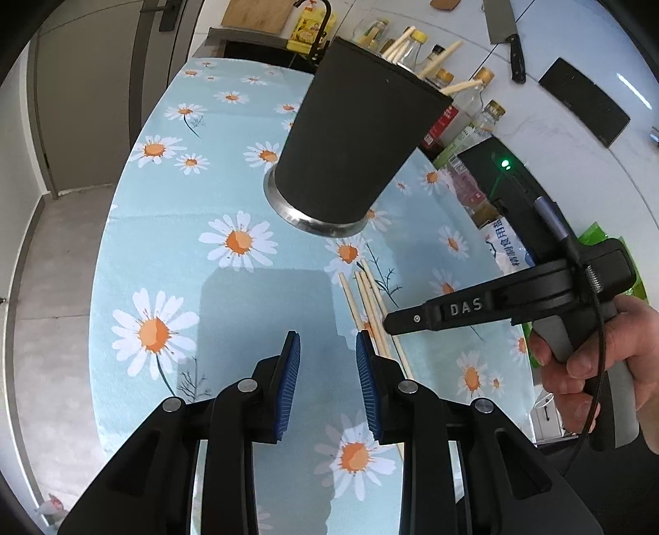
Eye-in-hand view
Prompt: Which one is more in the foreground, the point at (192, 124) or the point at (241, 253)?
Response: It looks like the point at (241, 253) is nearer.

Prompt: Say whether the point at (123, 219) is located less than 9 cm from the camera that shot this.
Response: no

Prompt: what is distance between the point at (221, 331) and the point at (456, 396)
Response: It's about 21 cm.

